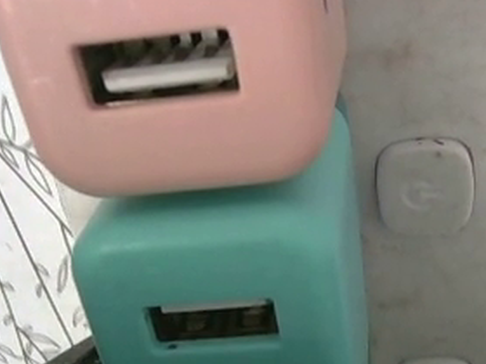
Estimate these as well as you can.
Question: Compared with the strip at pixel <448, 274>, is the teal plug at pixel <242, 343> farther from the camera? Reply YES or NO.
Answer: NO

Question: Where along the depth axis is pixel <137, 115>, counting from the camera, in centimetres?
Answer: Roughly 6.7 centimetres from the viewpoint.

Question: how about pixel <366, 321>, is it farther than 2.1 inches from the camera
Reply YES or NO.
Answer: YES

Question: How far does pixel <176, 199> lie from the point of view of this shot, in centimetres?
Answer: About 7.8 centimetres.

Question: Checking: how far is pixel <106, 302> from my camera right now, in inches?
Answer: I'd say 3.0 inches.

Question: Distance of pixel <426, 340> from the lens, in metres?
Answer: 0.115 metres.

